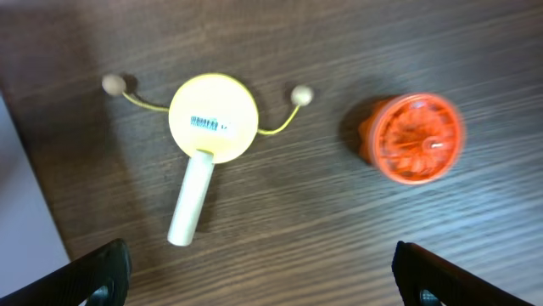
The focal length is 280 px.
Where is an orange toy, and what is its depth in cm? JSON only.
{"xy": [411, 132], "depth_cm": 14.8}
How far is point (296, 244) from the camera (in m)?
0.183
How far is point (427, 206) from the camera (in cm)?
18.2
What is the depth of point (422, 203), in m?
0.182
